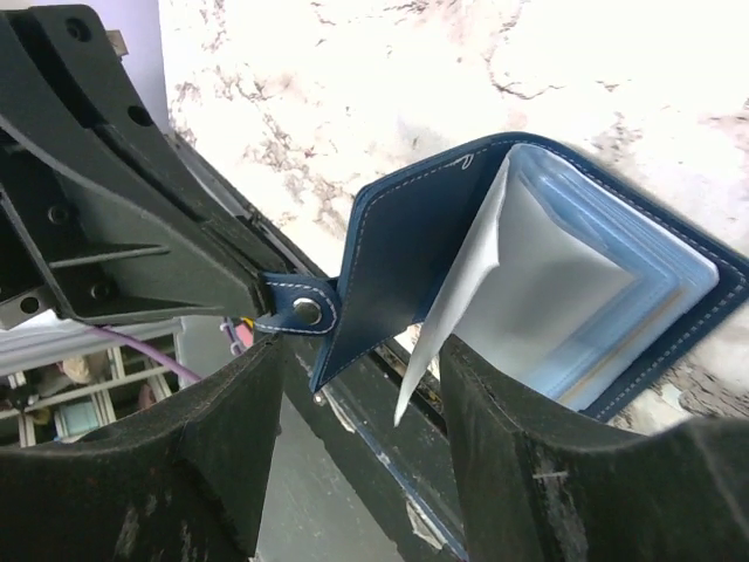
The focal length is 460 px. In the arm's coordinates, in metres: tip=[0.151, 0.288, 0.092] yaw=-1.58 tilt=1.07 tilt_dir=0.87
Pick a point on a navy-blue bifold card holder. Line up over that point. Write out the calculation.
Navy-blue bifold card holder: at (506, 242)
Spot straight below the gripper: (518, 298)
Error right in the image ≈ -0.007 m
Error up in the image ≈ 0.023 m
Image right, in the arm's axes = (cos(yaw), sin(yaw)) = (cos(-1.58), sin(-1.58)) = (-0.009, -1.000)
Image up, in the arm's axes = (-sin(yaw), cos(yaw)) = (1.000, -0.009)
Move = error right × image right + error up × image up = -0.007 × (-0.009, -1.000) + 0.023 × (1.000, -0.009) = (0.023, 0.007) m
Target = tip + move = (0.151, 0.288) + (0.023, 0.007) = (0.174, 0.295) m
Distance to move = √(0.023² + 0.007²) = 0.024 m
Lined up already (within 0.02 m)? 0.024 ≥ 0.02, so no
